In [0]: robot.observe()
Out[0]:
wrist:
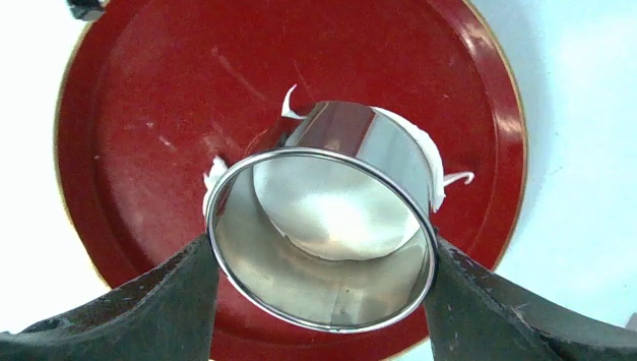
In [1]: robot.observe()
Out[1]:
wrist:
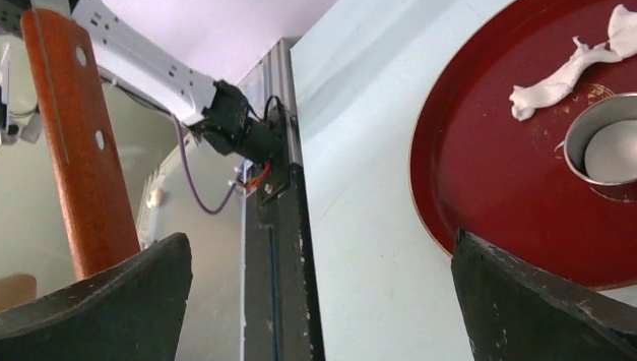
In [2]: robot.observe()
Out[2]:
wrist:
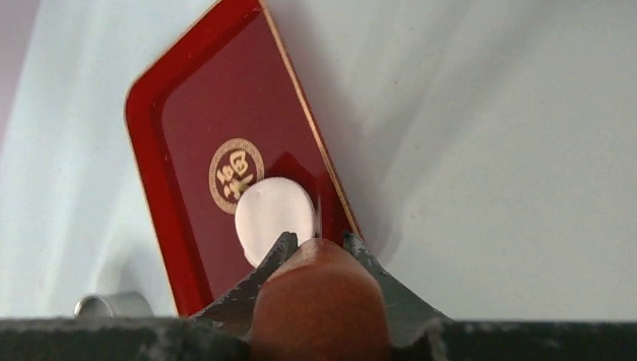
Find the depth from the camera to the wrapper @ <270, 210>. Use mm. 306 millimeters.
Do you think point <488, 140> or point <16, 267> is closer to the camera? Point <488, 140>.
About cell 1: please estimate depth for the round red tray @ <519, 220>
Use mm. 359 millimeters.
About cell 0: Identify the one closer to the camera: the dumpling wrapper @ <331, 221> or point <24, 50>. The dumpling wrapper @ <331, 221>.
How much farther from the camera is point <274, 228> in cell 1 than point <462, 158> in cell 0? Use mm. 333 millimeters.
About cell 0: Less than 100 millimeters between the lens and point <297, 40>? No.
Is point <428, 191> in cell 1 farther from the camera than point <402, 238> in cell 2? Yes.
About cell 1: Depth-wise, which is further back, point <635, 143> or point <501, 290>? Point <635, 143>.
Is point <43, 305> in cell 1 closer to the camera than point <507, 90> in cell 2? Yes.
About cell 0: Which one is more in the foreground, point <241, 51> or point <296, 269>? Point <296, 269>.
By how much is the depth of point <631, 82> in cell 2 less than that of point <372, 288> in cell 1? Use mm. 245 millimeters.
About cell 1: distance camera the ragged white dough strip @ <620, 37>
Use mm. 353 millimeters.
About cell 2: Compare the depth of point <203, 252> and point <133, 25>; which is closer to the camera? Point <203, 252>.
